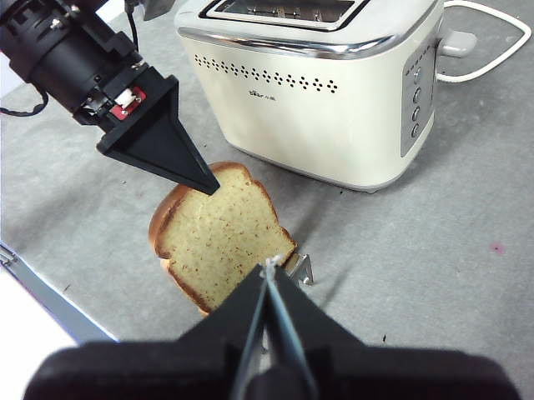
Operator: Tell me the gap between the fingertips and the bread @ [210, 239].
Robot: My estimate: 16.8 cm.
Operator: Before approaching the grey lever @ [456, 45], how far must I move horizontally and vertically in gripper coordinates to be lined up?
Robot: You'd move 15.5 cm right and 7.8 cm up.
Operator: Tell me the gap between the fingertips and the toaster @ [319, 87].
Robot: My estimate: 21.8 cm.
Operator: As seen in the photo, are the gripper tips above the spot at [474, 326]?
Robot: Yes.
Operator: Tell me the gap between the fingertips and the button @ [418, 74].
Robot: My estimate: 26.2 cm.
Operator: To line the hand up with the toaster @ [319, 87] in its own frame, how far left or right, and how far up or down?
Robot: You'd move 3.9 cm right and 4.6 cm up.
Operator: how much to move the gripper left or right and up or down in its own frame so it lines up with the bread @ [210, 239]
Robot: You'd move 4.9 cm left and 6.4 cm down.
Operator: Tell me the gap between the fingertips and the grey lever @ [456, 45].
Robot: My estimate: 28.6 cm.
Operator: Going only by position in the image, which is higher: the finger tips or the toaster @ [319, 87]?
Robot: In the image, the toaster @ [319, 87] appears higher than the finger tips.
